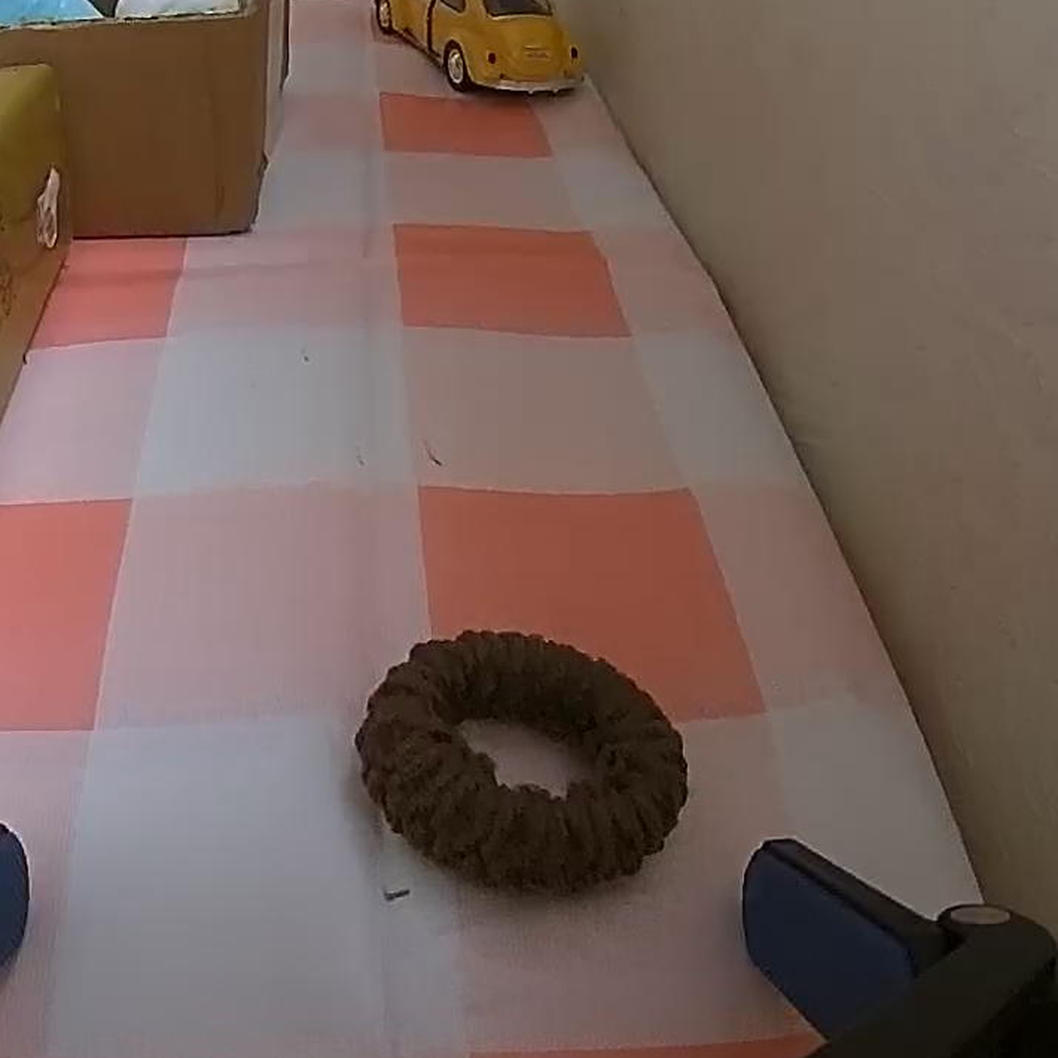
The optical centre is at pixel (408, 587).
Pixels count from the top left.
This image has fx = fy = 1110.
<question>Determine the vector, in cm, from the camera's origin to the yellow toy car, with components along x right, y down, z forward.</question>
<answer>(3.1, -20.8, 36.5)</answer>
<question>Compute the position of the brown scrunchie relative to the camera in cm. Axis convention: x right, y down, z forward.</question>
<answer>(0.7, 2.8, 15.0)</answer>
